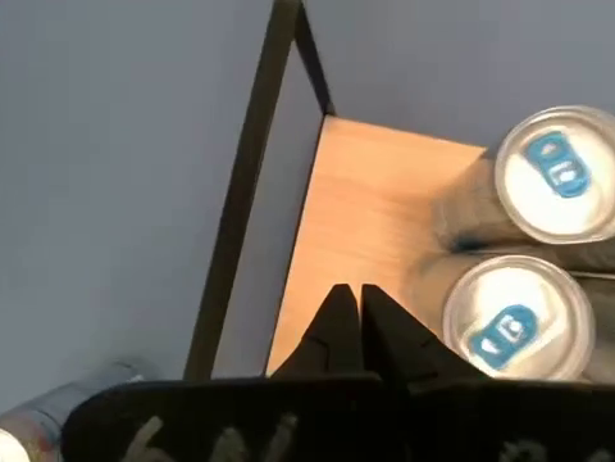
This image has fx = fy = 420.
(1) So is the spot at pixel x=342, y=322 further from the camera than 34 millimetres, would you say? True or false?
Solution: True
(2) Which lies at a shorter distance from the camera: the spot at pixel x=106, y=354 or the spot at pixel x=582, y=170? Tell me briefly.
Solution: The spot at pixel x=582, y=170 is the nearer one.
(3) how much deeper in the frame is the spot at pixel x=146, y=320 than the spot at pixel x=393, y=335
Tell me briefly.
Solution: The gap is 269 millimetres.
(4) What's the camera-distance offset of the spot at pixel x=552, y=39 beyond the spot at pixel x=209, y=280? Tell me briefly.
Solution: Roughly 159 millimetres farther from the camera.
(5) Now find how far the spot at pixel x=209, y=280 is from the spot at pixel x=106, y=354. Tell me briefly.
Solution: Close to 245 millimetres.
